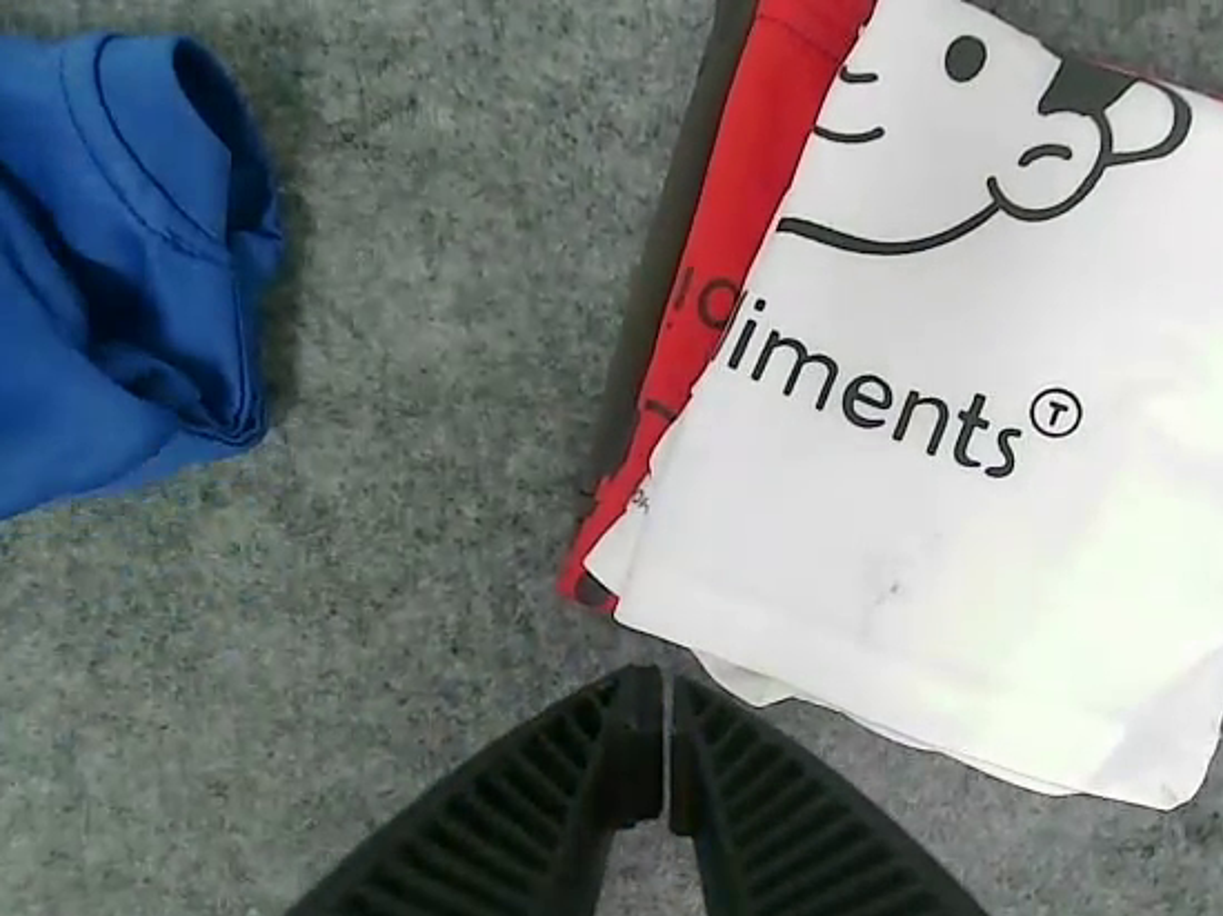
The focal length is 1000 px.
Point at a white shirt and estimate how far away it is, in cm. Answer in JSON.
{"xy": [1048, 445], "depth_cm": 23.6}
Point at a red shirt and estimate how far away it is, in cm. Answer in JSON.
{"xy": [739, 265], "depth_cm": 24.7}
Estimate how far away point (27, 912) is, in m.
0.260
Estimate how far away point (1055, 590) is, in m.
0.233
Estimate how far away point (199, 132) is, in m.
0.215
